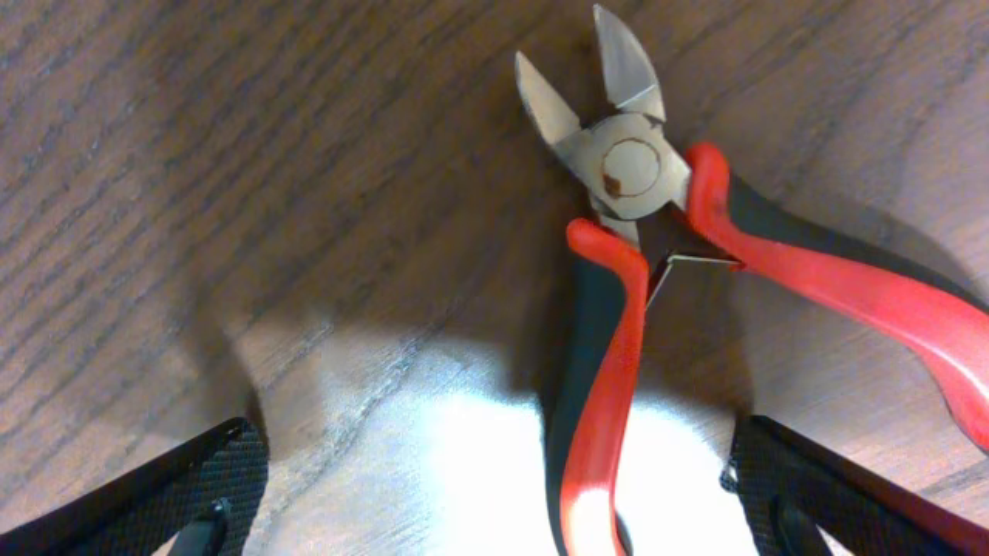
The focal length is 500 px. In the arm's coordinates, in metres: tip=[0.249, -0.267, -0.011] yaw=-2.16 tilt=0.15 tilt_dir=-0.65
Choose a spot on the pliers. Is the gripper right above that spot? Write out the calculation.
Pliers: at (643, 179)
Where the gripper would land: (488, 452)
Error right in the image ≈ 0.023 m
Error up in the image ≈ 0.052 m
Image right, in the arm's axes = (cos(yaw), sin(yaw)) = (cos(-2.16), sin(-2.16)) = (-0.556, -0.831)
Image up, in the arm's axes = (-sin(yaw), cos(yaw)) = (0.831, -0.556)
Move = error right × image right + error up × image up = 0.023 × (-0.556, -0.831) + 0.052 × (0.831, -0.556) = (0.030, -0.048) m
Goal = tip + move = (0.249, -0.267) + (0.030, -0.048) = (0.279, -0.315) m
Length of the move = √(0.030² + (-0.048)²) = 0.057 m
Lined up (within 0.02 m)? 0.057 ≥ 0.02, so no
